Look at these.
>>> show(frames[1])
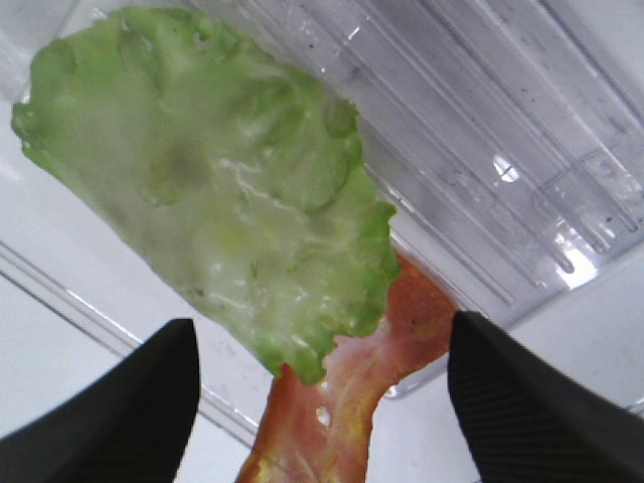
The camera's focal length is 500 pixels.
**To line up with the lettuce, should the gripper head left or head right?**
Left.

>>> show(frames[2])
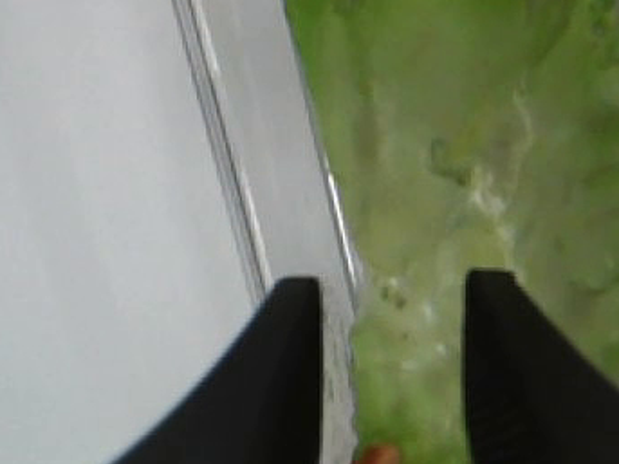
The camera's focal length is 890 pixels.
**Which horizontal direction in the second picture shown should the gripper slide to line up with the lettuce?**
Right.

